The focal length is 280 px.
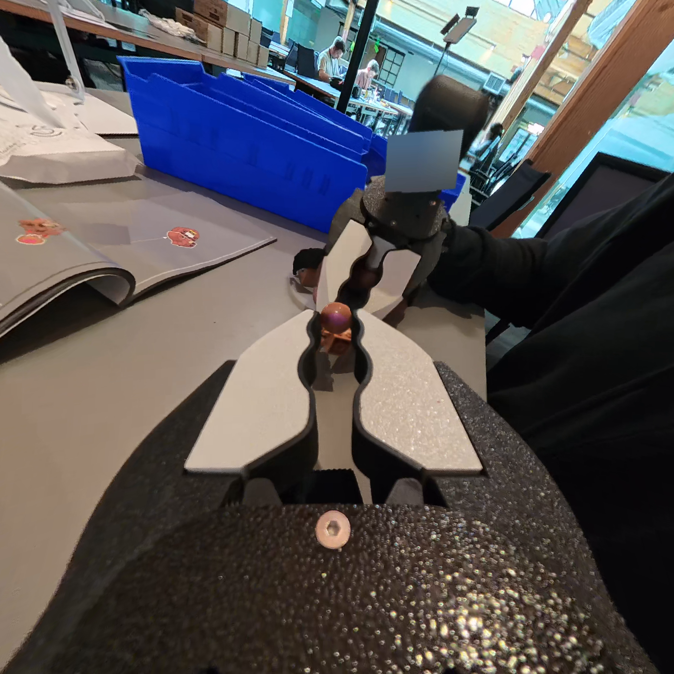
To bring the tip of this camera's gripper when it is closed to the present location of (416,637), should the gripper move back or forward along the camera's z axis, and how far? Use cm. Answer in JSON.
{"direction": "back", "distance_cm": 10.5}

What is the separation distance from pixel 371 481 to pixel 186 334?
0.549 ft

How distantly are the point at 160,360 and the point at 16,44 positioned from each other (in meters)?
1.922

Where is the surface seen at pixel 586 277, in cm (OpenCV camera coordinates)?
(25.0, -6.0, 28.3)

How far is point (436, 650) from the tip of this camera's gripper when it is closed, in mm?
119

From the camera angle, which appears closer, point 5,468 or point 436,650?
point 436,650

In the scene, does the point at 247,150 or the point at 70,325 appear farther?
the point at 247,150

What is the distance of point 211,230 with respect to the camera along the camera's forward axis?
1.029 feet

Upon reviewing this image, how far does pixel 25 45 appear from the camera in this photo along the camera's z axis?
1.150m

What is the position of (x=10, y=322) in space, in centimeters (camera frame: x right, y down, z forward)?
(-17.3, -0.8, 15.0)

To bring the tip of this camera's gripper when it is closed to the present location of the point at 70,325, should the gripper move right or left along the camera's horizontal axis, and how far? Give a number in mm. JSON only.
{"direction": "left", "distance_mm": 174}

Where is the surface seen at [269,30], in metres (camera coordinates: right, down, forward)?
(-1.171, -5.350, 4.928)

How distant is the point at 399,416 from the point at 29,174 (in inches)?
15.10

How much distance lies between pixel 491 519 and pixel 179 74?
1.902 feet

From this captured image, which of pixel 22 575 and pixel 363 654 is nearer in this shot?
pixel 363 654

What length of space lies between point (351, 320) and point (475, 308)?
34.5 centimetres

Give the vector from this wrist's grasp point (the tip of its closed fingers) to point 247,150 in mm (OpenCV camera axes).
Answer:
(-107, -213, 198)

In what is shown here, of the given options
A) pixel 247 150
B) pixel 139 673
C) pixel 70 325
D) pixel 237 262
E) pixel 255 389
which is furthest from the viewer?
pixel 247 150

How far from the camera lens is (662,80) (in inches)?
138.23

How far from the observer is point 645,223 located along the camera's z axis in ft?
0.812

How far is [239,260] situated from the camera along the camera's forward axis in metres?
0.297

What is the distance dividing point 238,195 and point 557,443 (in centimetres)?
44.1

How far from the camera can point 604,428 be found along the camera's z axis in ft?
0.649

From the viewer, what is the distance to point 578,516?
188 millimetres

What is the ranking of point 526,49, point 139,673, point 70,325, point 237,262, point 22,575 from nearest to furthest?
point 139,673 < point 22,575 < point 70,325 < point 237,262 < point 526,49

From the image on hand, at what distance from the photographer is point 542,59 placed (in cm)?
405.1

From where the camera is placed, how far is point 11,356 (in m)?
0.160
